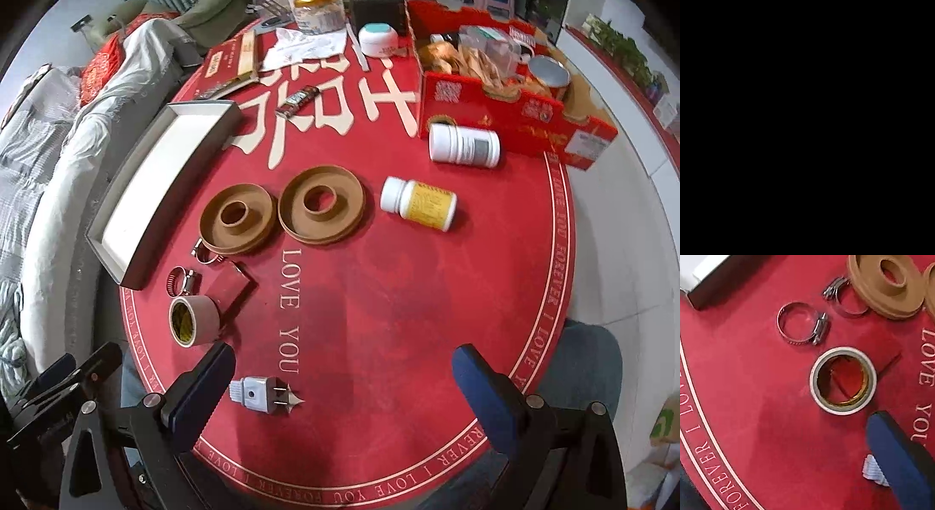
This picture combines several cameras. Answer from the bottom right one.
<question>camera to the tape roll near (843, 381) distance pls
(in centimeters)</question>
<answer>21.7</answer>
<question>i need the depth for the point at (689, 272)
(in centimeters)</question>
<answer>20.9</answer>
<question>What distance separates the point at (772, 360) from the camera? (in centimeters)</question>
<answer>21.9</answer>
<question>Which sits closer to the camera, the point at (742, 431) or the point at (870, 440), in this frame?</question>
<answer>point at (870, 440)</answer>
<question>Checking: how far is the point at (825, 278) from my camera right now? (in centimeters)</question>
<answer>23.8</answer>
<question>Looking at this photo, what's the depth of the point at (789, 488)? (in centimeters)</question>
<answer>20.9</answer>
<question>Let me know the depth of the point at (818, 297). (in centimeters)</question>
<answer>23.4</answer>
